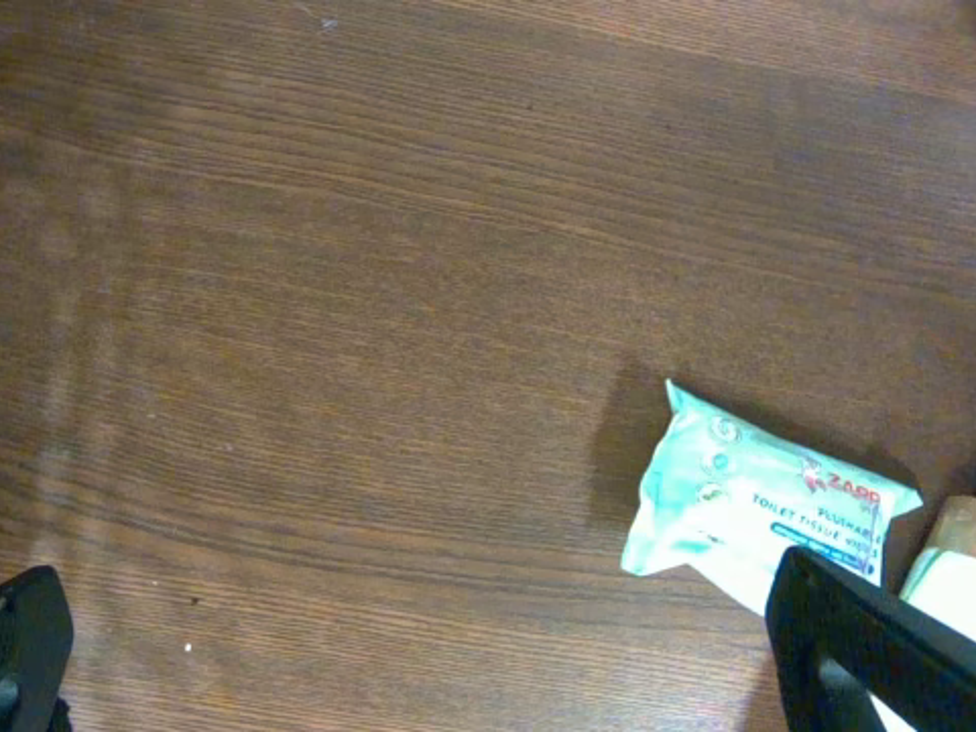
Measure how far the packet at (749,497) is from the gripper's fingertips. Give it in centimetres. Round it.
22 cm
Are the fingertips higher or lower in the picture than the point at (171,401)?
lower
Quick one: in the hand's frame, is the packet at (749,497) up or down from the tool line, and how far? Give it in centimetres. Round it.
down: 9 cm
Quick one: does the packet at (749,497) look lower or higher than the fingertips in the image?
higher
